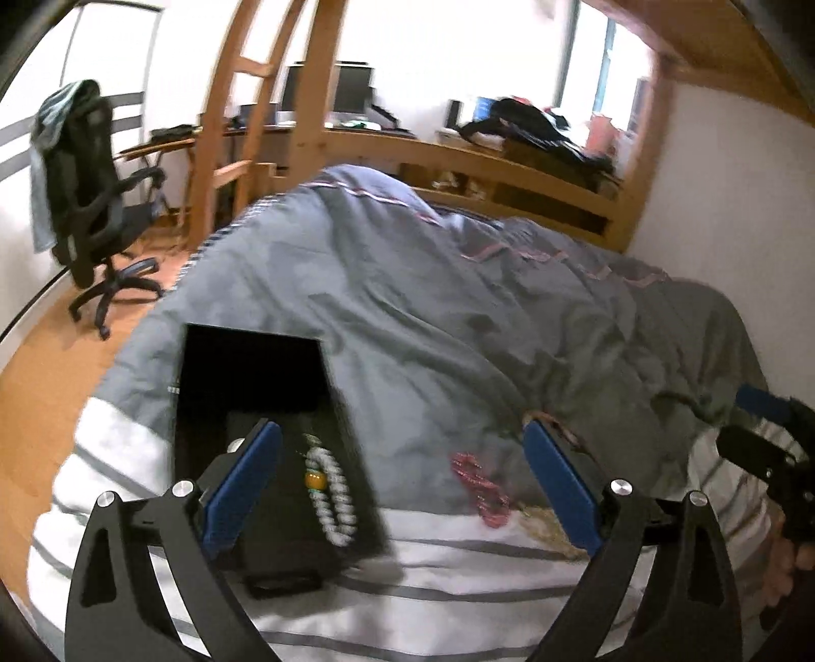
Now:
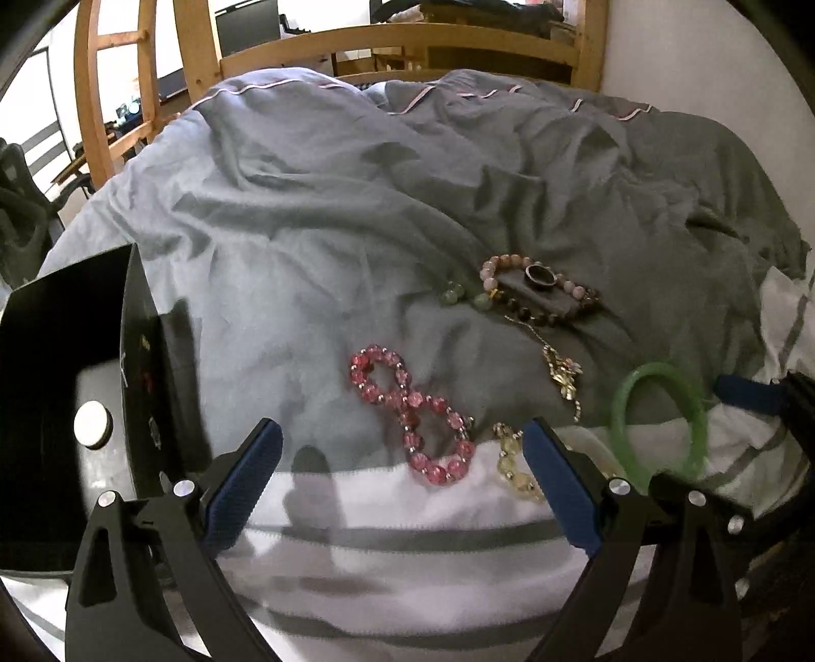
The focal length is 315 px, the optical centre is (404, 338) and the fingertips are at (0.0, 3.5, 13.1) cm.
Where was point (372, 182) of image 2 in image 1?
[470, 345]
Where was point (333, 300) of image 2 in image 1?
[446, 421]
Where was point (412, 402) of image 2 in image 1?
[484, 485]
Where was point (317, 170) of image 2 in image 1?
[434, 323]
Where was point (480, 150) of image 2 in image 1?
[534, 328]
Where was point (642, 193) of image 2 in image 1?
[626, 383]
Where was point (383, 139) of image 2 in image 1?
[478, 310]
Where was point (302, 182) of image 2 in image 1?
[424, 328]
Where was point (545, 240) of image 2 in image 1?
[562, 405]
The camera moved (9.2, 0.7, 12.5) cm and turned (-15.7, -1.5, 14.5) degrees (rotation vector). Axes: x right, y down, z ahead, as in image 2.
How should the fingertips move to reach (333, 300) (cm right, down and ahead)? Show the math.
Match in image 1: (446, 421)
Lens distortion: small
With the camera's turn undone = (446, 421) rotated by (15.7, 1.5, -14.5) degrees = (461, 320)
Shift in x = 461 - 333 = 128 px
Pixels from centre = 461 - 404 = 57 px
Depth = (focal length * move right - pixels from centre * move ahead) / shift = (315 * 9.2 - 57 * 12.5) / 128 = (2898 - 712.5) / 128 = 2185.5 / 128 = 17.1 cm
Right of the camera = (x - centre x) * depth / focal length = (333 - 404) * 17.1 / 315 = -3.9 cm
Down from the camera = (y - centre y) * depth / focal length = (300 - 338) * 17.1 / 315 = -2.1 cm
From the fingertips = (right, down, depth) - fingertips = (-3.9, -2.1, 17.1) - (0.0, 3.5, 13.1) = (-3.9, -5.6, 4.0) cm
Would the fingertips close on that exact spot? no
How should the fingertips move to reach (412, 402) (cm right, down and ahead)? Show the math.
Match in image 1: (484, 485)
Lens distortion: too large to triangulate
Estimated depth ~ 13.5 cm
Right of the camera = (x - centre x) * depth / focal length = (412 - 404) * 13.5 / 315 = 0.3 cm
Down from the camera = (y - centre y) * depth / focal length = (402 - 338) * 13.5 / 315 = 2.7 cm
From the fingertips = (right, down, depth) - fingertips = (0.3, 2.7, 13.5) - (0.0, 3.5, 13.1) = (0.3, -0.8, 0.4) cm
Would the fingertips close on that exact spot? maybe
